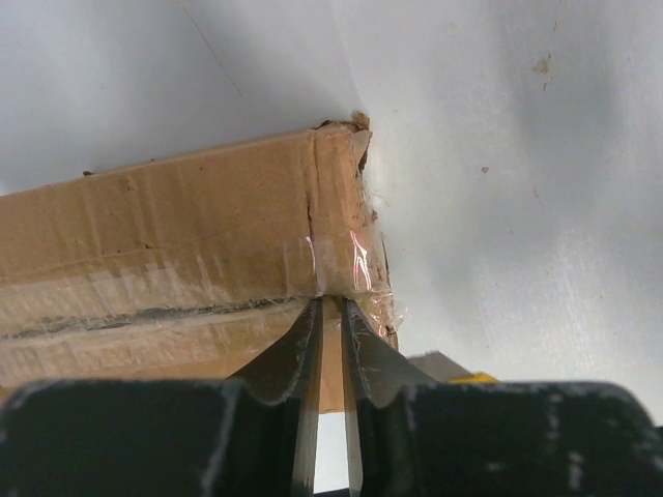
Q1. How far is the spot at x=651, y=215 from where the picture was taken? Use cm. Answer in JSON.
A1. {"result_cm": 24.0}

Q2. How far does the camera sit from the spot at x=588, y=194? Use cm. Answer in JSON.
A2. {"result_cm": 23.9}

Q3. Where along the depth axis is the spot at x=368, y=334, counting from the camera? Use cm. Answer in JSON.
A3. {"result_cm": 10.5}

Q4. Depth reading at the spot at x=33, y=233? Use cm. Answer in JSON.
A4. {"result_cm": 14.7}

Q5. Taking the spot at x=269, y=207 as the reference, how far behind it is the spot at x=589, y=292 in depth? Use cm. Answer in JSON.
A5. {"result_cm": 13.3}

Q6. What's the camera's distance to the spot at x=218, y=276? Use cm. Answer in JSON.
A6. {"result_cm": 14.1}

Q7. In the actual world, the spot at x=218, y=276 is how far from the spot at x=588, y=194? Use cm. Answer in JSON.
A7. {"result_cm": 22.4}

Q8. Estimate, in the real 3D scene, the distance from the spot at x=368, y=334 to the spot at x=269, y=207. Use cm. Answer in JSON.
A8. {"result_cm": 5.3}

